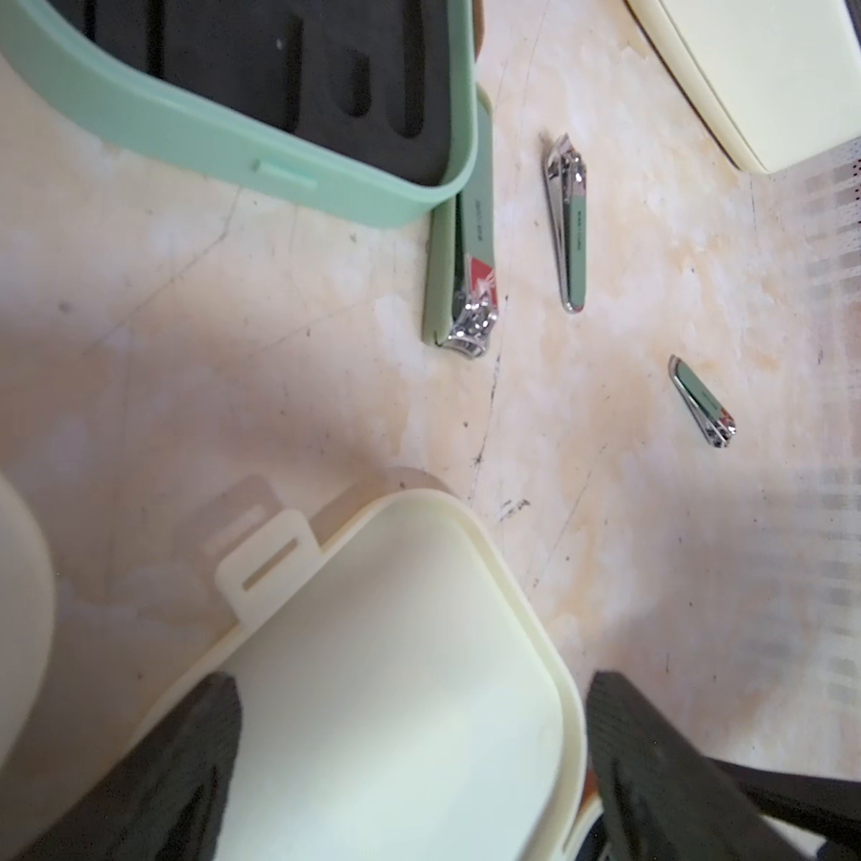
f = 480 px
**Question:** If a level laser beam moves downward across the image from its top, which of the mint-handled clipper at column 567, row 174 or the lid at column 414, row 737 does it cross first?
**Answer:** the mint-handled clipper

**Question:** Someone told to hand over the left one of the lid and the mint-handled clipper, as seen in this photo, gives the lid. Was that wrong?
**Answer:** no

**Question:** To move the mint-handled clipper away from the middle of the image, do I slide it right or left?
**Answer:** right

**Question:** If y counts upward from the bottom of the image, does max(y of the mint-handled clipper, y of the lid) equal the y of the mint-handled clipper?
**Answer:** yes

